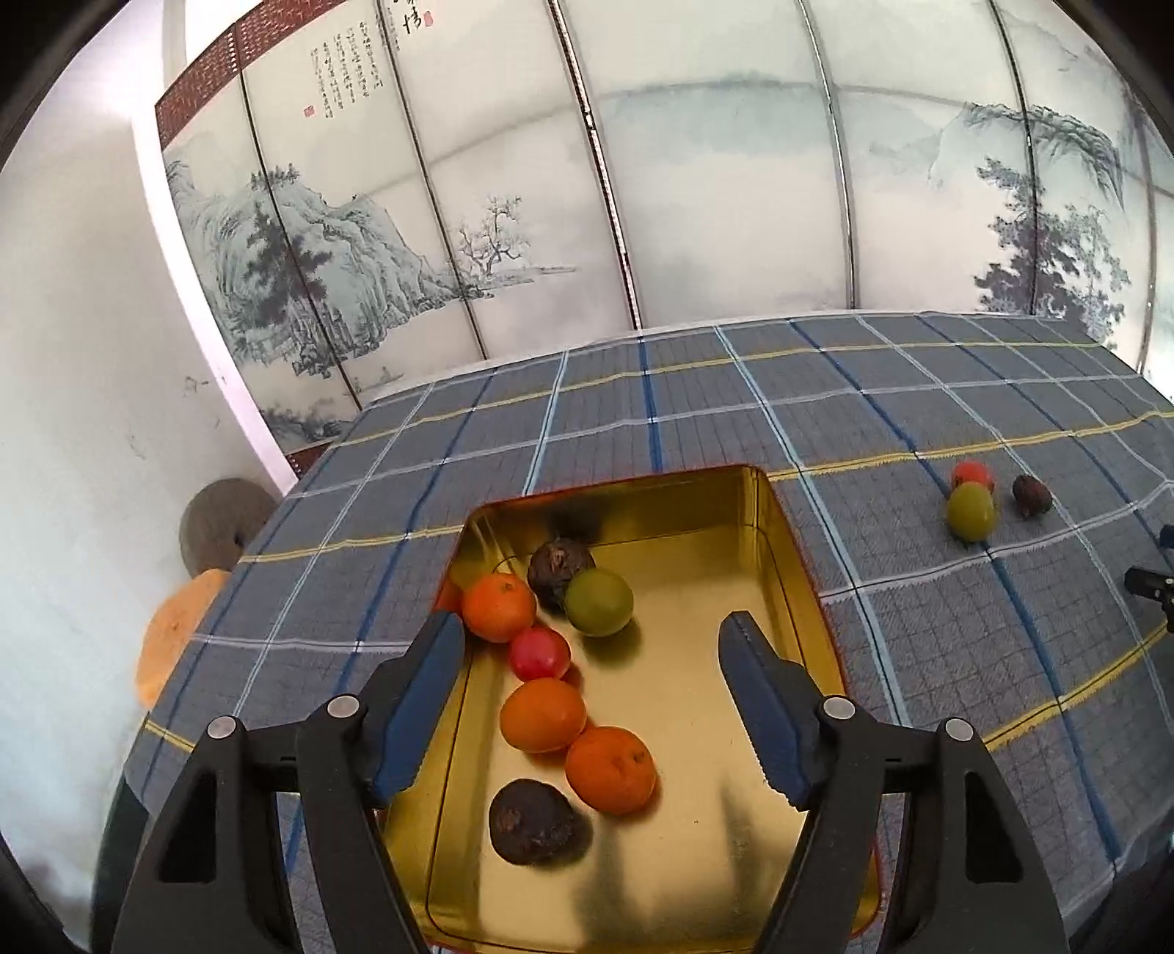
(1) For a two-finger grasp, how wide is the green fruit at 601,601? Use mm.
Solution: I'd put it at 34 mm.
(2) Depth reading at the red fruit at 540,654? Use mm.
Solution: It's 203 mm away.
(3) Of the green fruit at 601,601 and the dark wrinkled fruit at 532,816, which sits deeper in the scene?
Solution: The green fruit, by depth.
